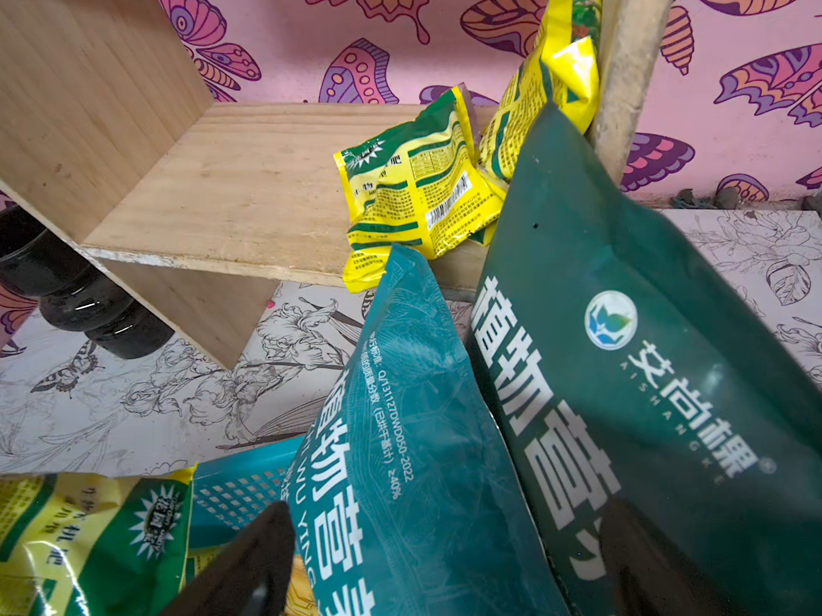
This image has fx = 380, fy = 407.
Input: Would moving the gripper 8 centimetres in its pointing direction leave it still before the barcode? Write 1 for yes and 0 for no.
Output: 1
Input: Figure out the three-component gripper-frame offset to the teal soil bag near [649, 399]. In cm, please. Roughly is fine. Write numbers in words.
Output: six centimetres right / one centimetre up / three centimetres forward
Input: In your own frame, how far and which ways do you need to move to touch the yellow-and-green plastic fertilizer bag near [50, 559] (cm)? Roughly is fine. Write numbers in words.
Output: nineteen centimetres left / nine centimetres down / four centimetres forward
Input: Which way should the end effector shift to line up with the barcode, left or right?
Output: left
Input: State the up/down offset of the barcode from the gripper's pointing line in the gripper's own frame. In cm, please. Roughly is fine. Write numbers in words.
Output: three centimetres up
